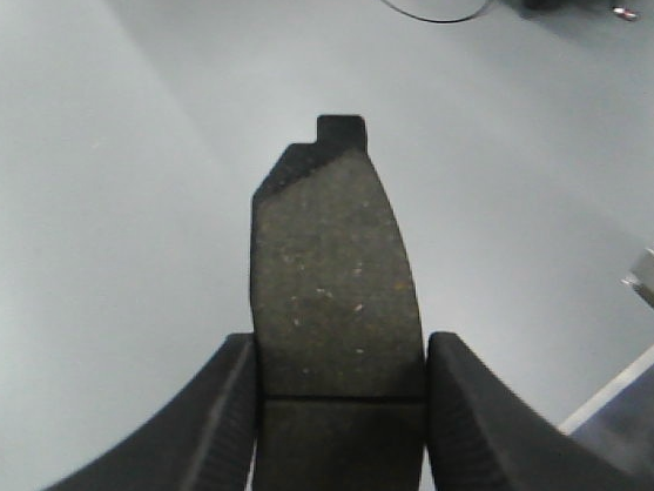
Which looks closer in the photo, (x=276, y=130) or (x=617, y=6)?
(x=276, y=130)

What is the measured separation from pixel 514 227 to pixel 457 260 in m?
0.163

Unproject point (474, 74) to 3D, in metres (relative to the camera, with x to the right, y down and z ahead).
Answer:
(0.410, -0.475, 1.597)

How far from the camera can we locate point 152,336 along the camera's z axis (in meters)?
1.226

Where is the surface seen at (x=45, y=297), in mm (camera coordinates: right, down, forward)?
(-601, 111, 1270)

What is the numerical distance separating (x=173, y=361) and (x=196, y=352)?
0.158 ft

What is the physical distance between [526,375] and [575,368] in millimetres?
101

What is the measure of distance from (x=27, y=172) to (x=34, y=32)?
0.508m

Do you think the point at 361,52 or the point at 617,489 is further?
the point at 361,52

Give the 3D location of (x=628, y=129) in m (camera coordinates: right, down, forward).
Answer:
(0.782, -0.301, 1.493)

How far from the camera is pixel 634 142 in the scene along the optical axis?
4.831 feet

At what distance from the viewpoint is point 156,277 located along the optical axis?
4.227 ft

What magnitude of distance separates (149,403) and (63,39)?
3.613ft

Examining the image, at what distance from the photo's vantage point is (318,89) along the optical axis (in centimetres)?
157.0

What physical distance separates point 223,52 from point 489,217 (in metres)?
0.881

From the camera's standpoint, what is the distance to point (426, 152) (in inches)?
57.48

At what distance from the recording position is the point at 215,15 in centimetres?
173.4

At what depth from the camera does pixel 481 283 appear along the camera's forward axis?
1.291 m

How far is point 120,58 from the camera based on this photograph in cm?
163.6

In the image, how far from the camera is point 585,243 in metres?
1.324

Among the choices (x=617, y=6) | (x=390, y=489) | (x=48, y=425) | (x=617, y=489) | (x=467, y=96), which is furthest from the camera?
(x=617, y=6)

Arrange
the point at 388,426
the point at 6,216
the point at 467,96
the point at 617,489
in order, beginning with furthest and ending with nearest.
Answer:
the point at 467,96 → the point at 6,216 → the point at 388,426 → the point at 617,489

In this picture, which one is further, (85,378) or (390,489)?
(85,378)
